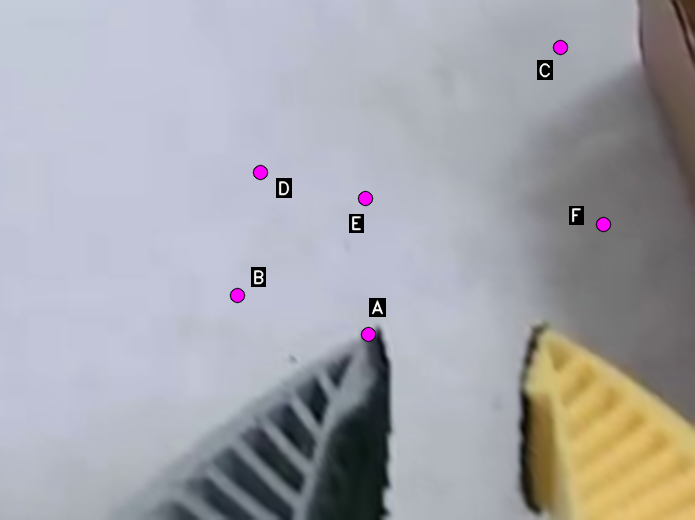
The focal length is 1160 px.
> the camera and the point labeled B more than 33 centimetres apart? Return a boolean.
false
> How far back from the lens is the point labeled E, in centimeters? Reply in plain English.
The point labeled E sits about 24.2 centimetres away.
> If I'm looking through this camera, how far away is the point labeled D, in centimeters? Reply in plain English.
Looks like 25.2 centimetres.
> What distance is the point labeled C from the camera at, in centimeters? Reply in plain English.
It's 25.4 centimetres away.
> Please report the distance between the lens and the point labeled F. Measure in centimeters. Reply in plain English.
22.7 centimetres.
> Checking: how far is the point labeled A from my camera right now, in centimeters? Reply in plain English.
Looks like 22.4 centimetres.
